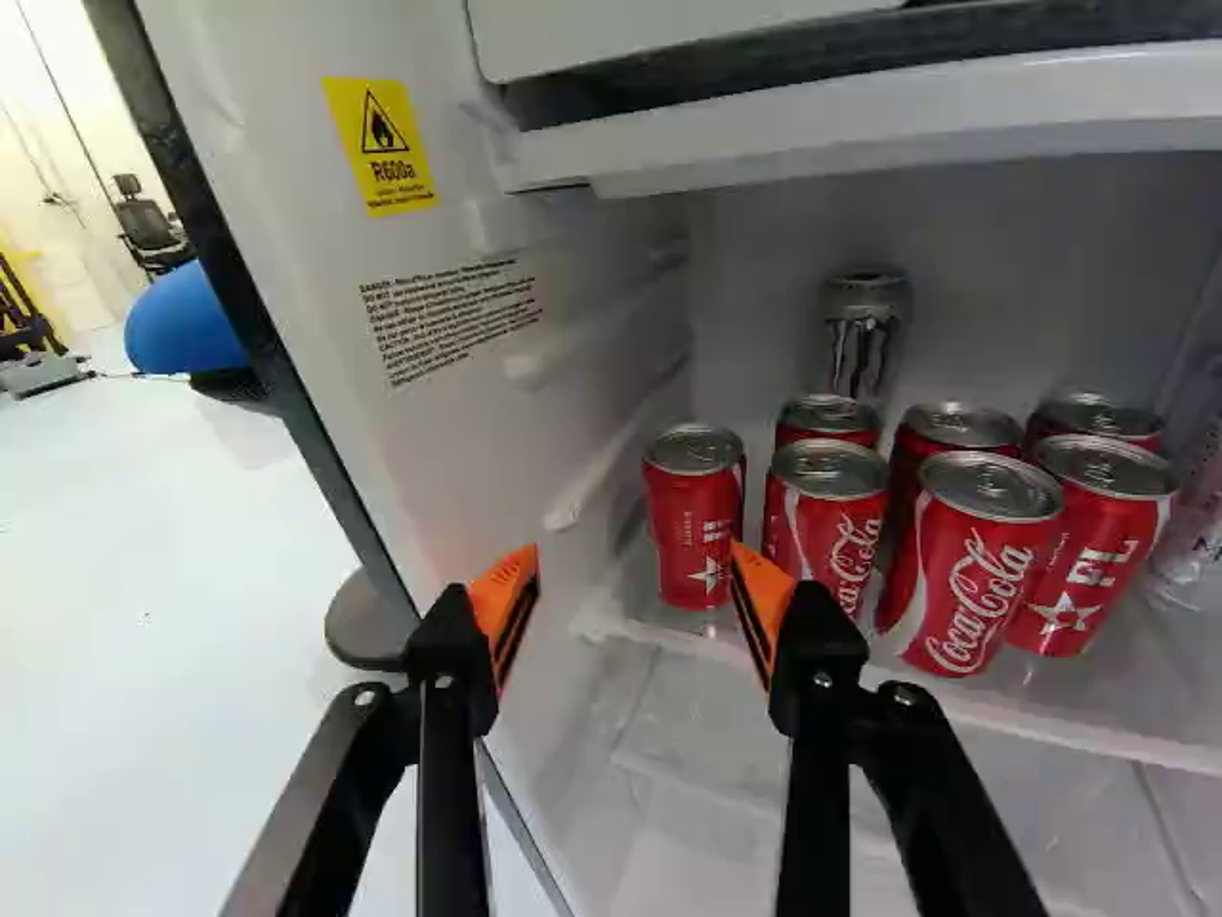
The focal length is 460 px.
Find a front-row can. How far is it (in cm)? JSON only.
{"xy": [827, 522], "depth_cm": 20.6}
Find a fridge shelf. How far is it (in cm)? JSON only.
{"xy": [1032, 723], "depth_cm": 21.1}
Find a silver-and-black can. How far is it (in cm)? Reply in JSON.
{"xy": [865, 329], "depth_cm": 32.5}
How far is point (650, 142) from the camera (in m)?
0.15
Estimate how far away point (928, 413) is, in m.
0.26
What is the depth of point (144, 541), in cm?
107.8
